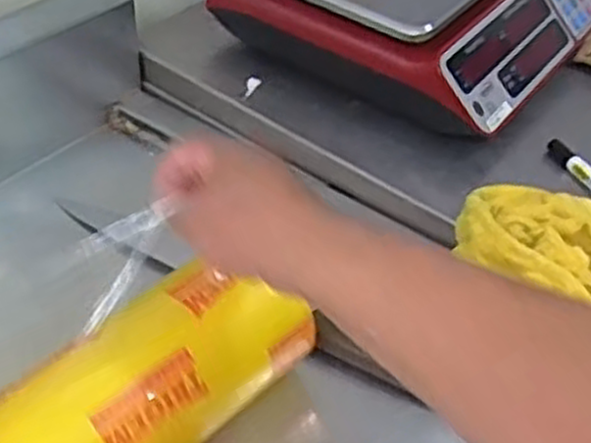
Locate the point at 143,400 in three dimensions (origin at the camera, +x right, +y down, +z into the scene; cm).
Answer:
(-9.5, 11.1, 47.8)

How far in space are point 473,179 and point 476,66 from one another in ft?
0.337

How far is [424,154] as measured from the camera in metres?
0.733

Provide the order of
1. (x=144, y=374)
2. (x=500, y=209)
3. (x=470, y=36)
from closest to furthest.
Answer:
(x=144, y=374) < (x=500, y=209) < (x=470, y=36)

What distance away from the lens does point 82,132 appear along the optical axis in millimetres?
801

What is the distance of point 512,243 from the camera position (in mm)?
597

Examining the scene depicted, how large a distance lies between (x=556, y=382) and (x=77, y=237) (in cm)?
47.2

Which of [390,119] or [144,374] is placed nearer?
[144,374]

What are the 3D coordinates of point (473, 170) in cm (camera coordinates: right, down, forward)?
(16.2, -4.7, 73.2)

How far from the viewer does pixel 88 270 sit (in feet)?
2.237

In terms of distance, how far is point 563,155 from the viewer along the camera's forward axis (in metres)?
0.737

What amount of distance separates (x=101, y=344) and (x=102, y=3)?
15.65 inches

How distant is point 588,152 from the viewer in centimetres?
74.8

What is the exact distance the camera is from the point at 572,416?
1.137ft

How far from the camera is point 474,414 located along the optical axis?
0.373 m

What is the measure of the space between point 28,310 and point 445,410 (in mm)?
415

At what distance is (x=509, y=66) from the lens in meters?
0.753

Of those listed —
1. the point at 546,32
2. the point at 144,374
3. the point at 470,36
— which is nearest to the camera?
the point at 144,374

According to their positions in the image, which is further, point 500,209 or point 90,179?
point 90,179

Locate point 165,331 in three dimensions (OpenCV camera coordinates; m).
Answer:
(-0.086, 0.073, 0.508)

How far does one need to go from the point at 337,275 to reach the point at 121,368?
176mm

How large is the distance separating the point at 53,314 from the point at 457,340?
0.410 metres

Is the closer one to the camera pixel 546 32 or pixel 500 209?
pixel 500 209
